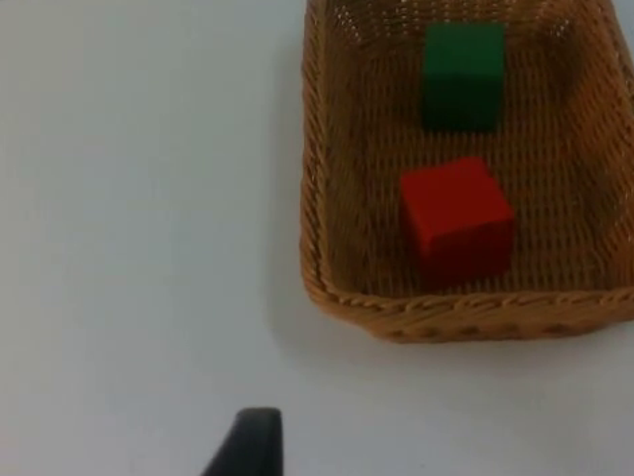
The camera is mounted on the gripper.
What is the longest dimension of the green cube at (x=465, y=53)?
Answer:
~6.8 cm
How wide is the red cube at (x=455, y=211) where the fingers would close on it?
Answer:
~6.1 cm
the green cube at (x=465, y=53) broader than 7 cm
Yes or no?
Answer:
no
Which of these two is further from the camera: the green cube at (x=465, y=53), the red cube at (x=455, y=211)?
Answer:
the green cube
